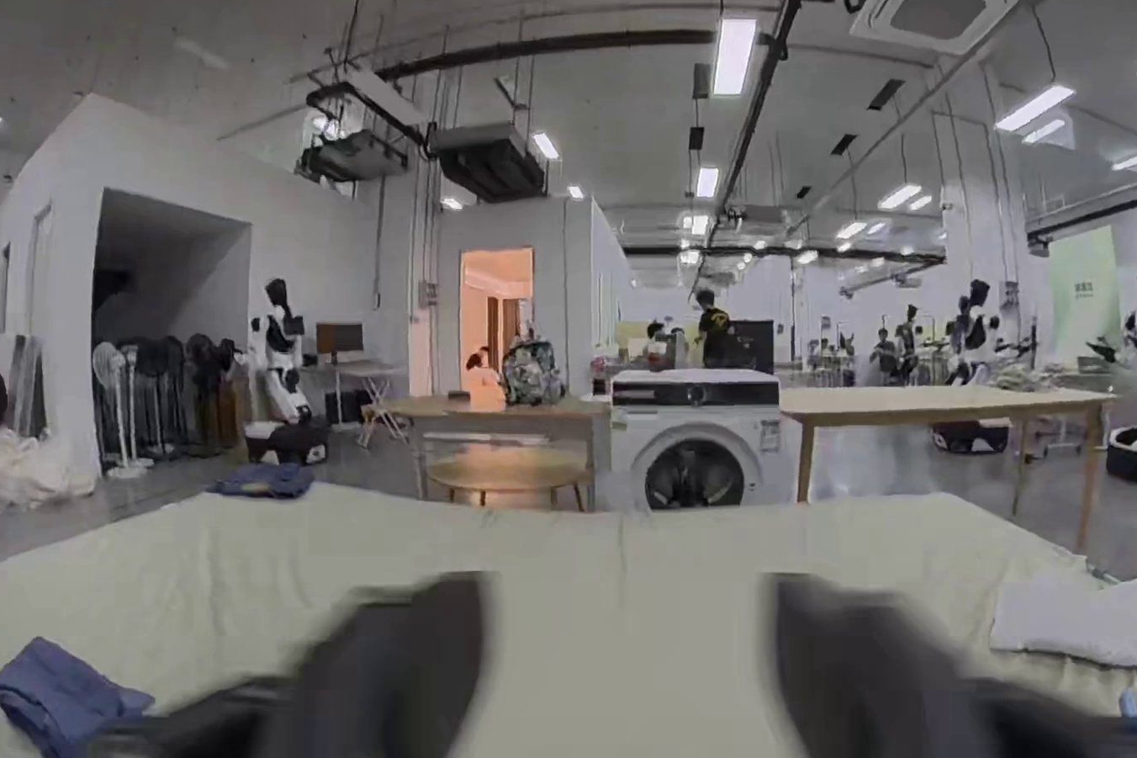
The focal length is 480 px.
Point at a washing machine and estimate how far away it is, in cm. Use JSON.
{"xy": [696, 436], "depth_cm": 161.6}
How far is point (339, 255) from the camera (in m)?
5.574
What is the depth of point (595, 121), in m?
8.309
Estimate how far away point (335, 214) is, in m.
5.465
